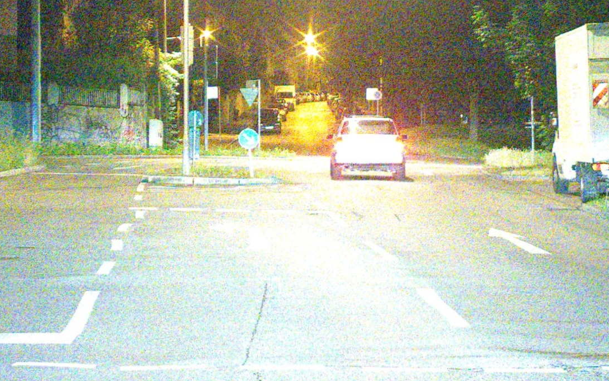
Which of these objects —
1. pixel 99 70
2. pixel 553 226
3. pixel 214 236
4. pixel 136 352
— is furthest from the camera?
pixel 99 70

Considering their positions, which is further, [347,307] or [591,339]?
[347,307]

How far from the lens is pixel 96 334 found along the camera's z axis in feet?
43.4

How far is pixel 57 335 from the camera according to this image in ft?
43.0

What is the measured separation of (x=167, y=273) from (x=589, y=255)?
569cm

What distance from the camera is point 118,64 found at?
239 ft

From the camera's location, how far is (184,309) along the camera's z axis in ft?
49.3

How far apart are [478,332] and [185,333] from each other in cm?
208

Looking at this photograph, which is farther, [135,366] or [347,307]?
[347,307]

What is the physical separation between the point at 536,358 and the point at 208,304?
404 cm

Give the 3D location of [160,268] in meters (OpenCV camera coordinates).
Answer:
(-1.40, 0.75, 18.65)

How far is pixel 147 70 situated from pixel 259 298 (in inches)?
2342

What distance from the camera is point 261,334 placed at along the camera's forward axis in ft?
43.5

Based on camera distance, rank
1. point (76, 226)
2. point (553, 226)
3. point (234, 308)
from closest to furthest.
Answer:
point (234, 308)
point (76, 226)
point (553, 226)

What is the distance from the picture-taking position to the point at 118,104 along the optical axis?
72.1m

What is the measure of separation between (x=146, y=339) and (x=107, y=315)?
138 centimetres

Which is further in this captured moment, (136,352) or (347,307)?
(347,307)

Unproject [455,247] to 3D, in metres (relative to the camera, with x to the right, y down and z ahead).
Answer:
(1.77, 0.66, 22.42)

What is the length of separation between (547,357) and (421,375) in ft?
3.71

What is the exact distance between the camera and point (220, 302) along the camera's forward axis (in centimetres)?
1552

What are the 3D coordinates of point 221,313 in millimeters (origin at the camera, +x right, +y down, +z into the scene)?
(-630, 930, 14609)

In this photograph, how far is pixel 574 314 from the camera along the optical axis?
49.0 ft

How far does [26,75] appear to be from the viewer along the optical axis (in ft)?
226
